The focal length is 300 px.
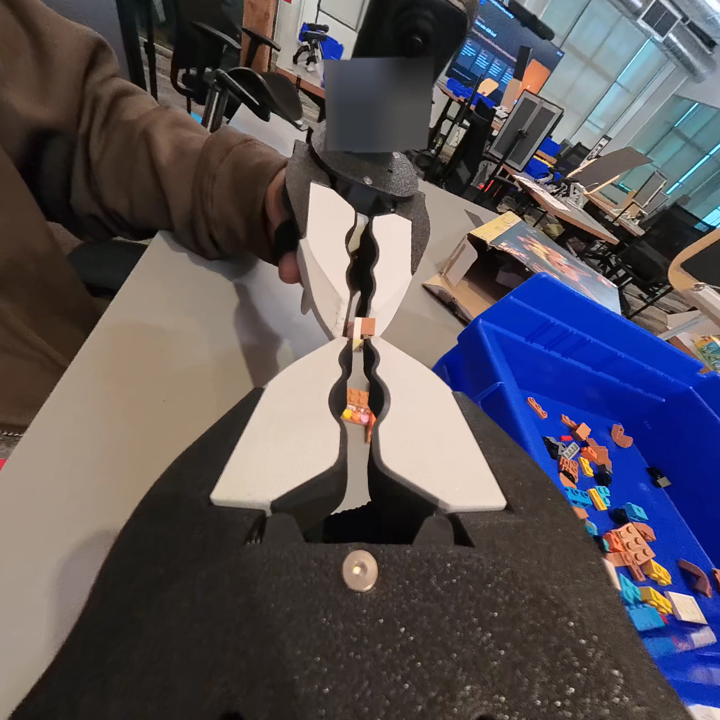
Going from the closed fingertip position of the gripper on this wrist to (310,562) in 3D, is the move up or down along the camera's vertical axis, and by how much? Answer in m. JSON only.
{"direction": "down", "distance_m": 0.042}

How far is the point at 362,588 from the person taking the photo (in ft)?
0.168

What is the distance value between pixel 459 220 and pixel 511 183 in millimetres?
2073

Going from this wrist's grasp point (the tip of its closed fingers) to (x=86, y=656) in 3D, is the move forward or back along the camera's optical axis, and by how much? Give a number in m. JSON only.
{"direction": "back", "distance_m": 0.101}

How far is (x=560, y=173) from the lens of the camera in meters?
2.500

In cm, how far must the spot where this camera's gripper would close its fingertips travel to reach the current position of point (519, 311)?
15.6

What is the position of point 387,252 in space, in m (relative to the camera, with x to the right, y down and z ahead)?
(0.015, -0.061, 0.171)

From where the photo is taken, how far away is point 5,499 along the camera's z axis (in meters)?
0.151

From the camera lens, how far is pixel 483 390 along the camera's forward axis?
0.208 meters

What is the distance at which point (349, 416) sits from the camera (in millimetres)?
254

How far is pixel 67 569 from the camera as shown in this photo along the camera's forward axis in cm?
14.5

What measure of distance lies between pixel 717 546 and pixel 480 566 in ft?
1.339

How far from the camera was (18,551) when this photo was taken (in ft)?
0.468

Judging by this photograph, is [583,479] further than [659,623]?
Yes

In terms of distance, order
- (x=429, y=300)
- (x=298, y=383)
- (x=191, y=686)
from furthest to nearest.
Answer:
1. (x=429, y=300)
2. (x=298, y=383)
3. (x=191, y=686)

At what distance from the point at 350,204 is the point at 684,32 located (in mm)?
8474

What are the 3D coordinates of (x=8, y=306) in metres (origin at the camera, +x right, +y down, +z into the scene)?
(-0.249, -0.038, 0.215)

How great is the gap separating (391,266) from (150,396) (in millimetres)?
184

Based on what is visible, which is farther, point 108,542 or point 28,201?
point 28,201

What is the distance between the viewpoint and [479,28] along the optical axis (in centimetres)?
428.9

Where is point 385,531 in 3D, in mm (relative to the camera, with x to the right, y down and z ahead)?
(17, 117, 206)

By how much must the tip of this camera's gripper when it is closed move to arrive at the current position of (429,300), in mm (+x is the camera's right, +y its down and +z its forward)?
(102, -78, 293)

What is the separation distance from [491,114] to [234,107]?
81.84 inches

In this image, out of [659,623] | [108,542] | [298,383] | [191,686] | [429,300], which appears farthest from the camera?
[429,300]

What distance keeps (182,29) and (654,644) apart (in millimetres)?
2571

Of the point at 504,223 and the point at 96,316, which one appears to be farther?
the point at 504,223

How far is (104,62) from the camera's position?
273mm
